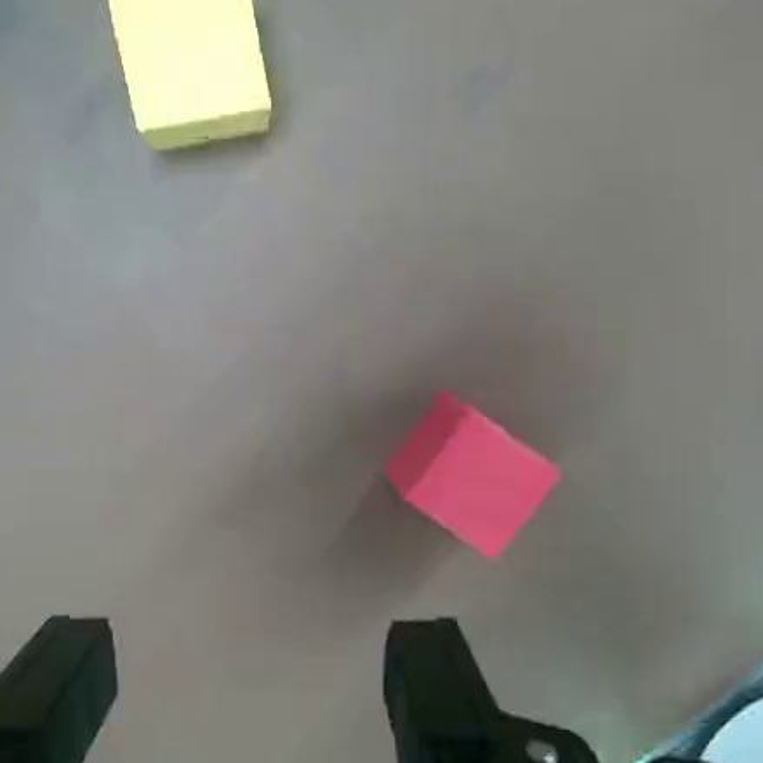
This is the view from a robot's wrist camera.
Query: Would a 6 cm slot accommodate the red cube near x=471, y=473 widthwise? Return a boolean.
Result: False
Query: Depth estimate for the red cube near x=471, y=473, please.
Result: Around 13.5 in
